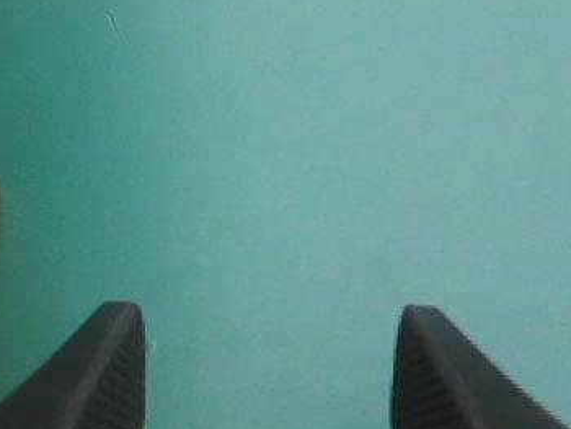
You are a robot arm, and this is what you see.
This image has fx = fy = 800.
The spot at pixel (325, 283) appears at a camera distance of 35.1cm.
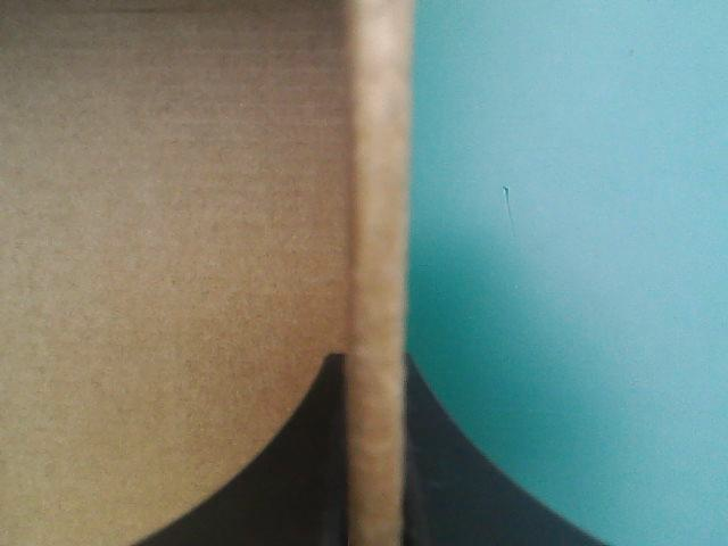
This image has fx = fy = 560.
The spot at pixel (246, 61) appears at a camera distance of 14.3cm.
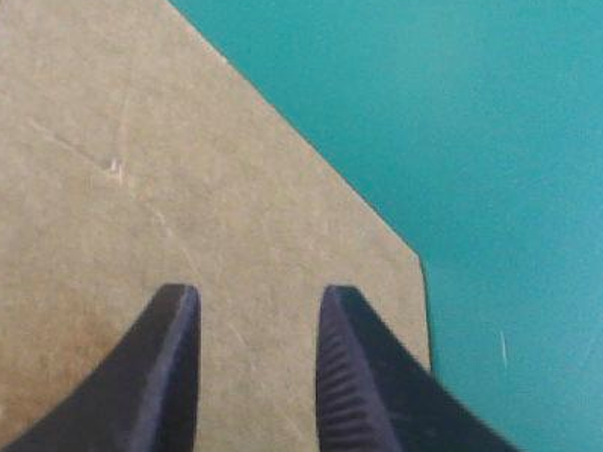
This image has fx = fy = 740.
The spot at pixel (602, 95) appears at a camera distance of 24.1cm.
